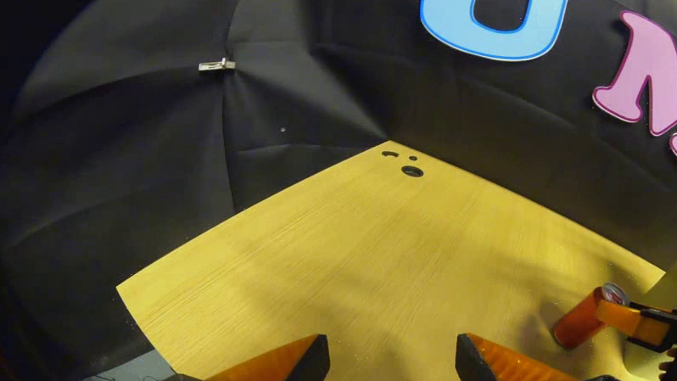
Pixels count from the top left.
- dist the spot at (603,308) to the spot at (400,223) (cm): 36
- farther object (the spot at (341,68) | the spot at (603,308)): spot at (341,68)
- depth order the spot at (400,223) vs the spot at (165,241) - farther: spot at (165,241)
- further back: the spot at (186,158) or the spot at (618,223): spot at (186,158)
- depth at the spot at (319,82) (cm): 73
